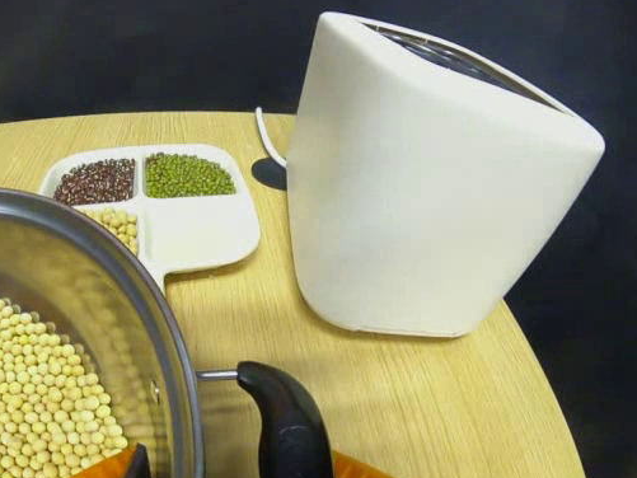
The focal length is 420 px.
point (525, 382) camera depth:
22 cm
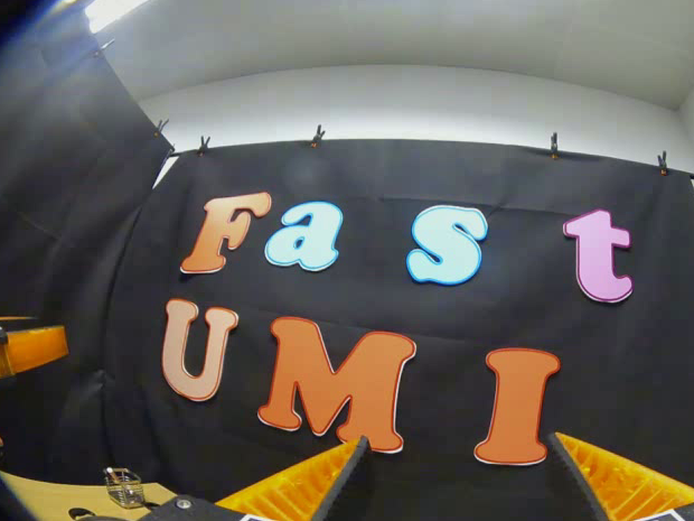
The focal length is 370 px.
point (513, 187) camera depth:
90 cm
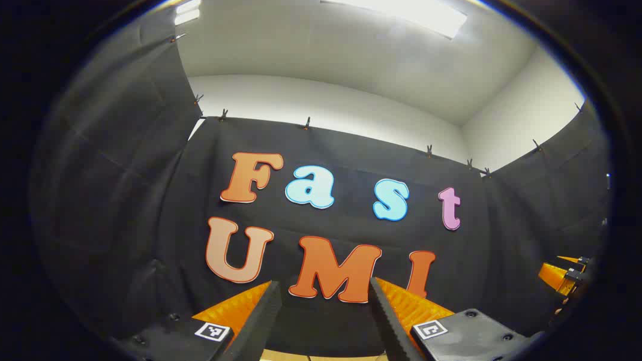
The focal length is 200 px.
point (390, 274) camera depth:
68 cm
